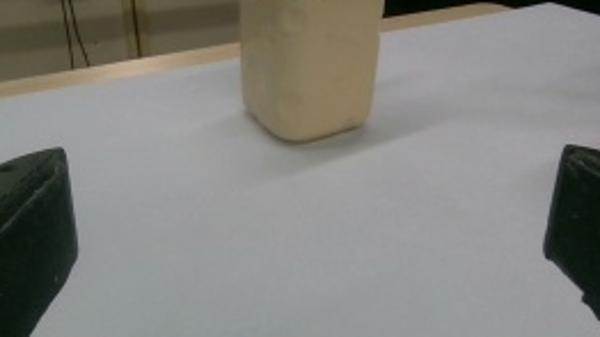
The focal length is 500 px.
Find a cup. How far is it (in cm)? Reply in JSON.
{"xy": [312, 46], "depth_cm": 31.6}
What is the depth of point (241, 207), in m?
0.29
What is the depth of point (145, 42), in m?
1.61
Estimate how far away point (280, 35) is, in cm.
31.6
